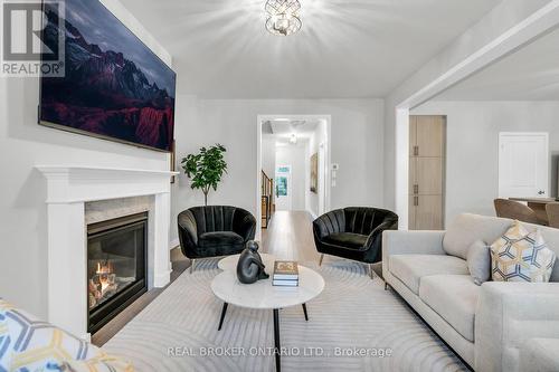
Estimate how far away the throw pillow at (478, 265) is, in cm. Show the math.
Endpoints: (478, 240), (478, 285)
True size ≈ 32.2 cm
Size in the image = 285 − 240 = 45 px
Focal length ≈ 290 px
Distance from the camera = focal length × true size / size in the image = 290 × 32.2 / 45 = 207.5 cm
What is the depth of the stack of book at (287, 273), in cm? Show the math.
Endpoints: (272, 273), (298, 273)
True size ≈ 18.8 cm
Size in the image = 298 − 272 = 26 px
Distance from the camera = focal length × true size / size in the image = 290 × 18.8 / 26 = 209.7 cm
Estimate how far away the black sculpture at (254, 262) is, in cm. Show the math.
Endpoints: (249, 240), (262, 279)
True size ≈ 30.6 cm
Size in the image = √((262 − 249)² + (279 − 240)²) = 41 px
Distance from the camera = focal length × true size / size in the image = 290 × 30.6 / 41 = 216.4 cm
